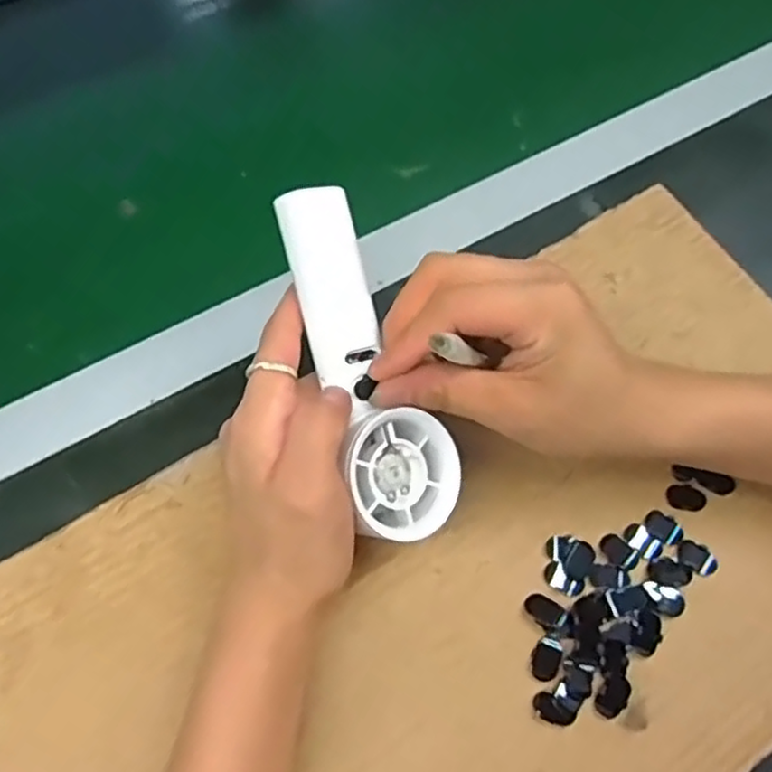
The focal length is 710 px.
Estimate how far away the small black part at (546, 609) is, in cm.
33.9
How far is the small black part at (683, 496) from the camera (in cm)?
36.6
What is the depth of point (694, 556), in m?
0.351
